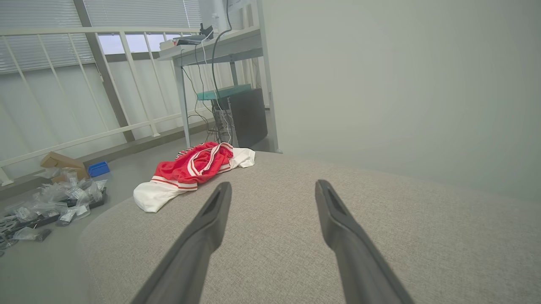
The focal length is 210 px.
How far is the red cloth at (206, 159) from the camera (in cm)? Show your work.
True size ≈ 17.7 cm
Edge pixels: (165, 182), (231, 146)
Size in pixels = √((231 - 165)² + (182 - 146)²) = 75 px
Distance from the camera = focal length × true size / size in pixels = 210 × 17.7 / 75 = 49.6 cm
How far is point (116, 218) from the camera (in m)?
0.41
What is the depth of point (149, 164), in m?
1.77
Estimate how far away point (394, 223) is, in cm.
27.7
